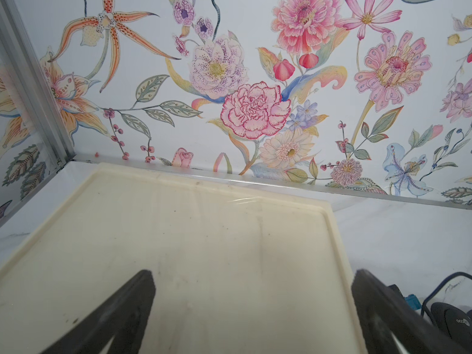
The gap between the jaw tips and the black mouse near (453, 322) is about 42.1 centimeters.
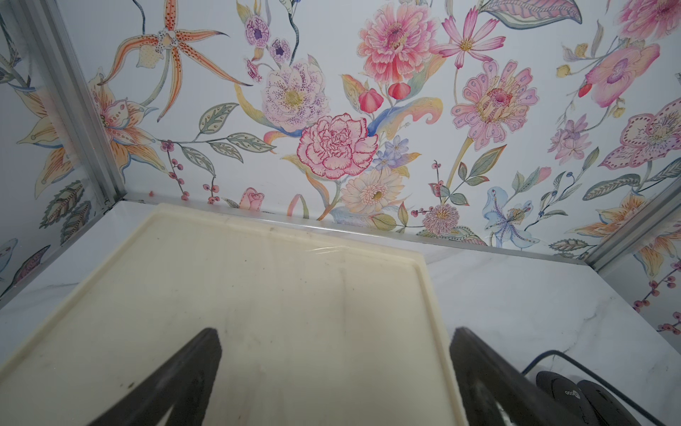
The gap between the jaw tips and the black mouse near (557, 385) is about 42.7 centimeters.
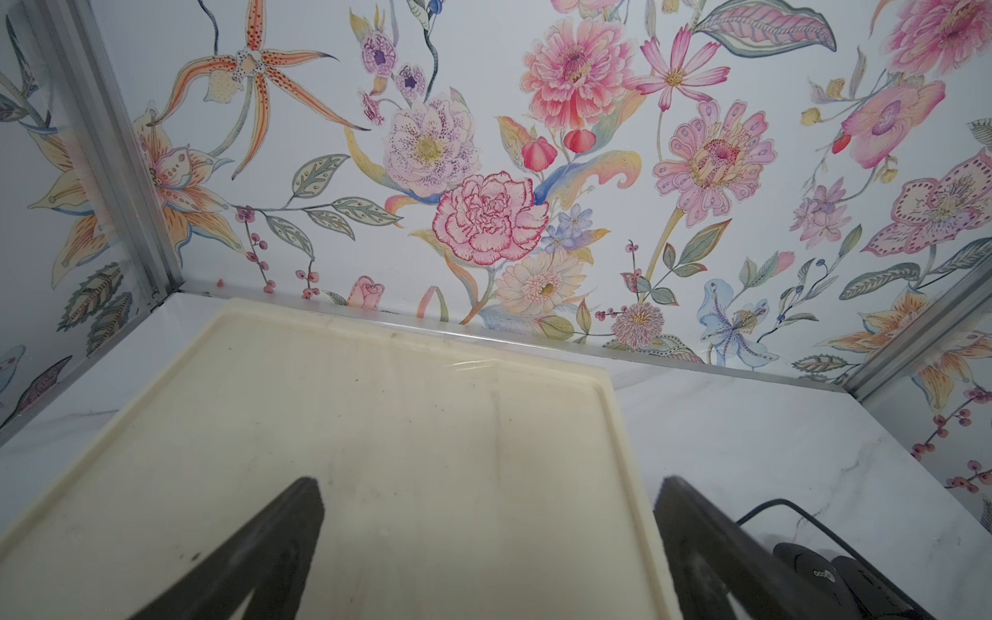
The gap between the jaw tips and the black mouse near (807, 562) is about 43.3 centimeters.
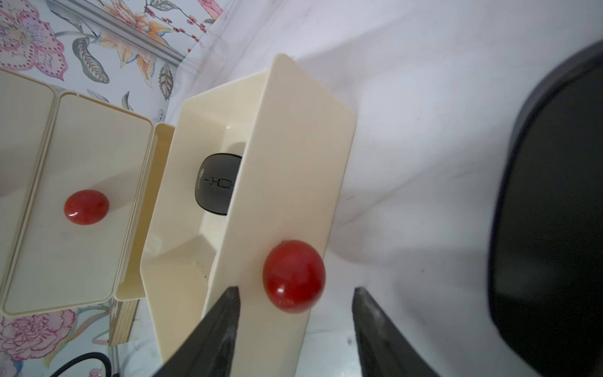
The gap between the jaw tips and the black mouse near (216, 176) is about 13.4 centimeters.
